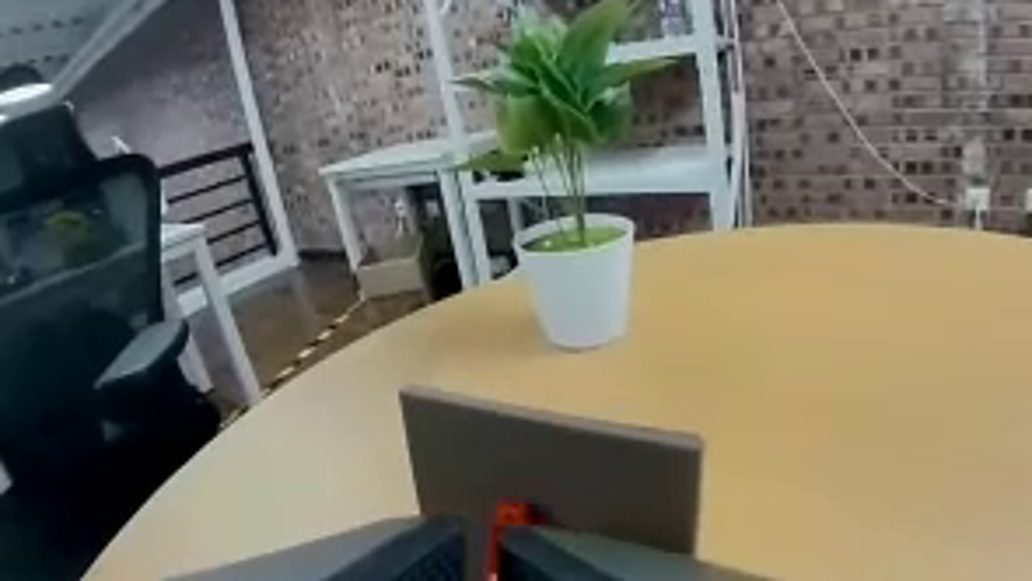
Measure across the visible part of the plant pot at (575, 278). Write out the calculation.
Actual span ≈ 8.6 cm
Edge pixels: (526, 281), (627, 281)
Span in the image = 627 - 526 = 101 px
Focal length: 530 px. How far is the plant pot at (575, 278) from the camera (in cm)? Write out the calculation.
Depth = focal length × actual span / span in the image = 530 × 8.6 / 101 = 45.1 cm
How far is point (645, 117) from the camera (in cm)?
201.3
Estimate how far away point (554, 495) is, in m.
0.115
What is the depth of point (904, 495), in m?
0.216
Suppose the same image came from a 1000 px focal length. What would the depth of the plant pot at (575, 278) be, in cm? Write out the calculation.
Depth = focal length × actual span / span in the image = 1000 × 8.6 / 101 = 85.1 cm
